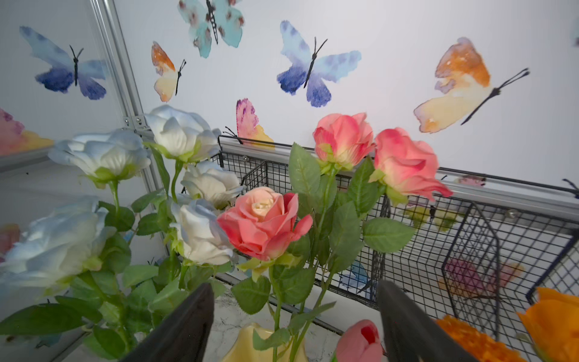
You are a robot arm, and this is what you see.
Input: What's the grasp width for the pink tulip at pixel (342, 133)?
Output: Around 6.4cm
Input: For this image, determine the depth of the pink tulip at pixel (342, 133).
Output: Around 22.6cm
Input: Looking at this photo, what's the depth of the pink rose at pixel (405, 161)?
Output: Around 19.8cm
